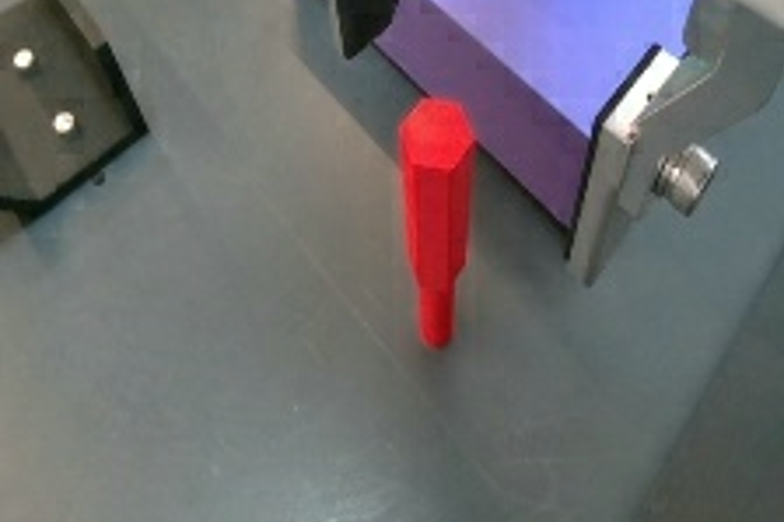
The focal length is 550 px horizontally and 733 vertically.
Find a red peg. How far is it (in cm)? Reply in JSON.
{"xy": [435, 138], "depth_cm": 16.2}
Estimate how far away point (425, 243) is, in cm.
18.4
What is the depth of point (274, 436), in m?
0.226
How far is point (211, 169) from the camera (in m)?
0.284
